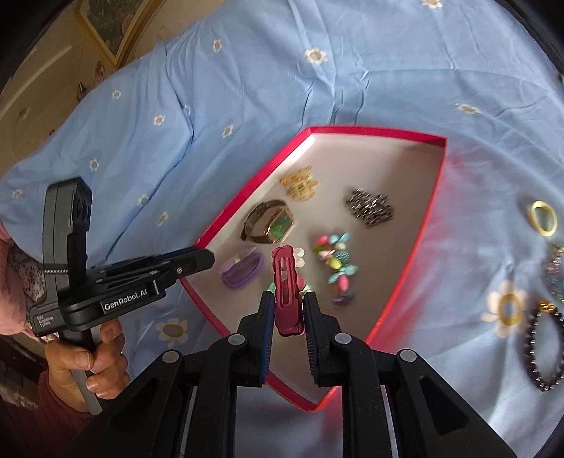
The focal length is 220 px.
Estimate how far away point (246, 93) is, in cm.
48.1
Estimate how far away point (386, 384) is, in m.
0.061
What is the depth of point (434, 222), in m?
0.159
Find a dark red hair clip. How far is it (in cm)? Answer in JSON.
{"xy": [286, 289], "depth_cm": 11.9}
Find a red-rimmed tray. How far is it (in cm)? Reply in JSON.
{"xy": [434, 197], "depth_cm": 14.1}
